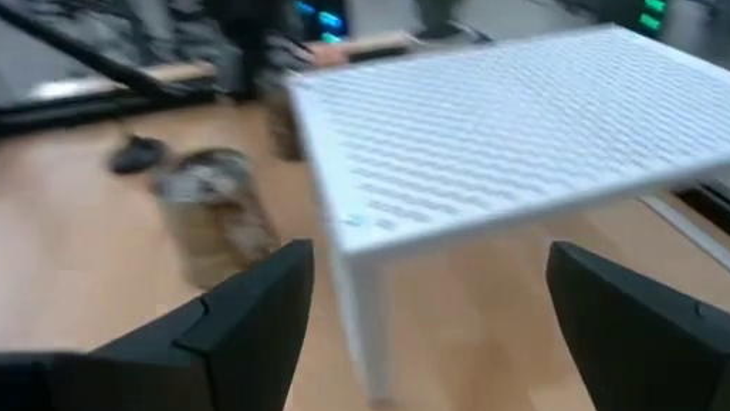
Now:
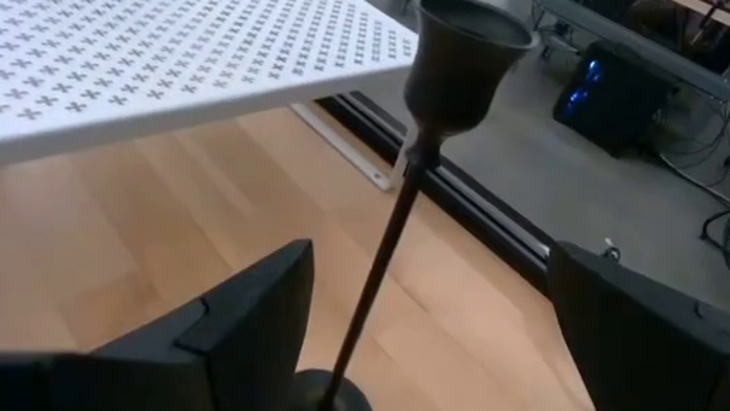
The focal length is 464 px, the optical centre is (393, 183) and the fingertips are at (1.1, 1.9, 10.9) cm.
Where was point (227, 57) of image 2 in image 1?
[582, 149]
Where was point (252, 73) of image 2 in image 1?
[614, 163]
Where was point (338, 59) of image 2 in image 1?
[707, 140]
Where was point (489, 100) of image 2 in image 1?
out of view
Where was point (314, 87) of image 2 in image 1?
[690, 173]
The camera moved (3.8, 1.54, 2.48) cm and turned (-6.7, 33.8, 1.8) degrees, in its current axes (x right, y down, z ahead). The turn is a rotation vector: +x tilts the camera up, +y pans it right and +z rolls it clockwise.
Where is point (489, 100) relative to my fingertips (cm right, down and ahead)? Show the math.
Match in image 1: out of view, so can't triangulate
Depth ≈ 12.1 cm
Right of the camera = (x − centre x) × depth / focal length = (489 − 393) × 12.1 / 464 = 2.5 cm
Down from the camera = (y − centre y) × depth / focal length = (100 − 183) × 12.1 / 464 = -2.2 cm
Offset = (right, down, depth) − fingertips = (2.5, -2.2, 12.1) − (1.1, 1.9, 10.9) = (1.4, -4.1, 1.2) cm
Would the fingertips close on that exact spot? no
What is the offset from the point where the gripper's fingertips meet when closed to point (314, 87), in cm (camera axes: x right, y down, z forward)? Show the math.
Match in image 1: (690, 173)
Lens distortion: small
With the camera's turn undone = (690, 173) rotated by (6.7, -33.8, -1.8) degrees = (383, 119)
Shift in x = 383 − 314 = 69 px
Pixels from centre = 383 − 393 = -10 px
Depth = (focal length × move right − pixels from centre × move ahead) / shift = (464 × 3.8 − (-10) × 2.48) / 69 = (1763.2 − (-24.8)) / 69 = 1788 / 69 = 25.9 cm
Right of the camera = (x − centre x) × depth / focal length = (314 − 393) × 25.9 / 464 = -4.4 cm
Down from the camera = (y − centre y) × depth / focal length = (87 − 183) × 25.9 / 464 = -5.4 cm
Offset = (right, down, depth) − fingertips = (-4.4, -5.4, 25.9) − (1.1, 1.9, 10.9) = (-5.5, -7.3, 15.0) cm
Would the fingertips close on that exact spot? no
